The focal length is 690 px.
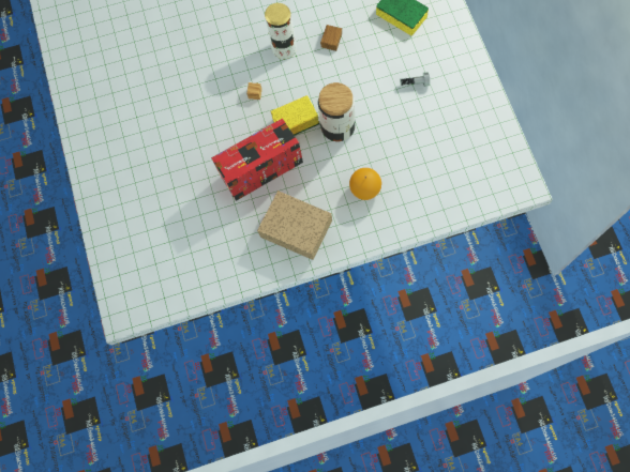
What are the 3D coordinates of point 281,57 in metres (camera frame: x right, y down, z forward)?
(-0.073, -0.390, 1.509)

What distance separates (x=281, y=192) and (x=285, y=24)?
1.124 feet

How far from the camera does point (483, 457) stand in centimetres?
212.6

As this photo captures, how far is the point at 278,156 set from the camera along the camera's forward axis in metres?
1.35

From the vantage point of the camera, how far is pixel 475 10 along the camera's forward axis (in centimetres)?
224.7

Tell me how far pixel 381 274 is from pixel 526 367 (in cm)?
127.3

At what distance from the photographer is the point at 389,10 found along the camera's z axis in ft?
4.93

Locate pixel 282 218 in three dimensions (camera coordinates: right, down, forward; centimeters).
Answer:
(-6.4, -3.4, 135.9)

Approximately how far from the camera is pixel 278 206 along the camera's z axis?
1367 millimetres

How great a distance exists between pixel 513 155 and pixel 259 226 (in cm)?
54.9

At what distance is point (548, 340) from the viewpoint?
7.282ft

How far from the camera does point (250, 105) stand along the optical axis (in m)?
1.49

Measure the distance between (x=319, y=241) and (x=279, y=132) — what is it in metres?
0.23

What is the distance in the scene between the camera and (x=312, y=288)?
2.33 metres

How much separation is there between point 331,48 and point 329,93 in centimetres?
21.7

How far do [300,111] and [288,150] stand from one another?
123 mm

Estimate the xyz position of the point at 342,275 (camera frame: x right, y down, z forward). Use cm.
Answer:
(9.3, 13.5, 233.3)

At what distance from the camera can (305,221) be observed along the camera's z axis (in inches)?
53.31
